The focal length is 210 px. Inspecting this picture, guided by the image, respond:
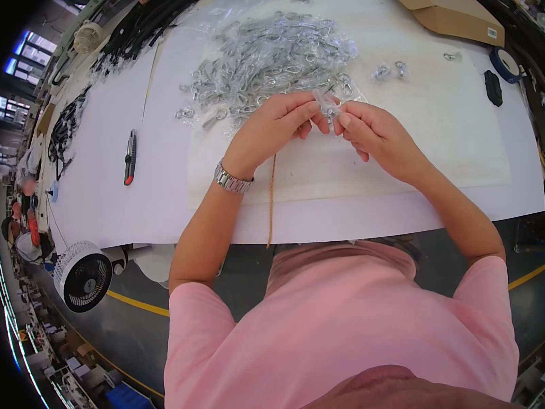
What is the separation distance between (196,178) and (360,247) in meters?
0.384

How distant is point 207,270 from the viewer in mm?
328

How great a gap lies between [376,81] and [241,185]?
311 mm

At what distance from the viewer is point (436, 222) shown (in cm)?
27.7

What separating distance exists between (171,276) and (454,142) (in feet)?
1.893

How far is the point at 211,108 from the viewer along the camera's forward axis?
394mm

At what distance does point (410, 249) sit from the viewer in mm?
422

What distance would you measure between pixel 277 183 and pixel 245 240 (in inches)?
4.41

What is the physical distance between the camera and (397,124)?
0.206 meters

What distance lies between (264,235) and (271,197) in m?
0.065

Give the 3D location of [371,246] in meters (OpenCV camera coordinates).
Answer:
(0.224, 0.095, 0.430)

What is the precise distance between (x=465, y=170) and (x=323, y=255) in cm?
35.7

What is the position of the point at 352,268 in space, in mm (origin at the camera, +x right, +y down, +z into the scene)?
(129, 106, 312)

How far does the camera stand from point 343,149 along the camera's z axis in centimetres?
33.1

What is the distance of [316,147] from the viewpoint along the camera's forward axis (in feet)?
1.123

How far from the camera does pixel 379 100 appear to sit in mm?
318

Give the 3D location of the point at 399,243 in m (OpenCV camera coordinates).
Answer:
(0.298, 0.093, 0.423)

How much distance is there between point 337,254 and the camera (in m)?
0.439
